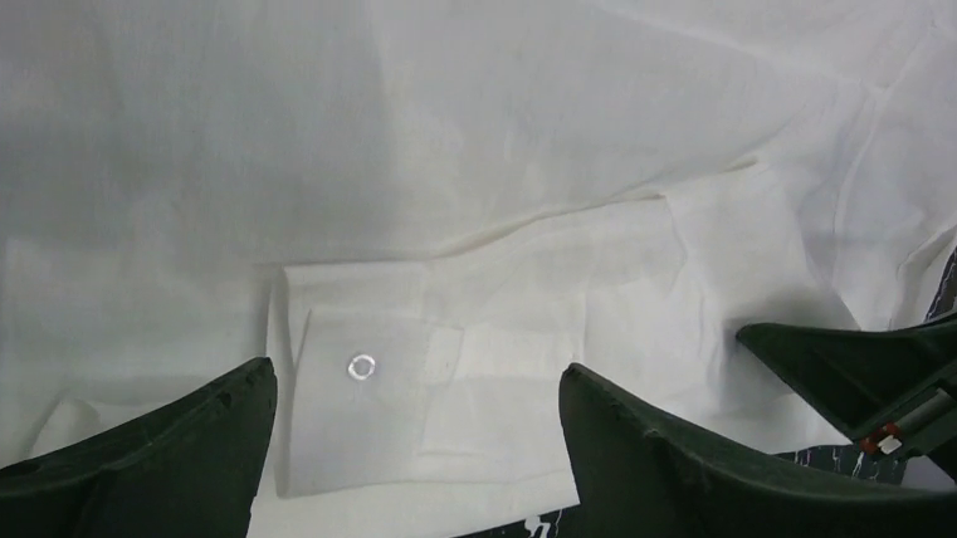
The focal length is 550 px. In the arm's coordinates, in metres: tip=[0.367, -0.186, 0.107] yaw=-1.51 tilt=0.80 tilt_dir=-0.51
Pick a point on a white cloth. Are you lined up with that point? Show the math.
White cloth: pixel (191, 143)
Where the gripper would land if lowered straight down: (313, 306)
Offset right in the picture ≈ -0.041 m
Offset up in the picture ≈ 0.064 m
Picture right, in the arm's axes = (cos(yaw), sin(yaw)) = (cos(-1.51), sin(-1.51)) = (0.061, -0.998)
Picture up, in the arm's axes = (-sin(yaw), cos(yaw)) = (0.998, 0.061)
Move = offset right × picture right + offset up × picture up = -0.041 × (0.061, -0.998) + 0.064 × (0.998, 0.061) = (0.061, 0.045) m
Target = tip + move = (0.367, -0.186) + (0.061, 0.045) = (0.428, -0.141) m
Length of the move = √(0.061² + 0.045²) = 0.076 m
Lined up (within 0.02 m)? 0.076 ≥ 0.02, so no
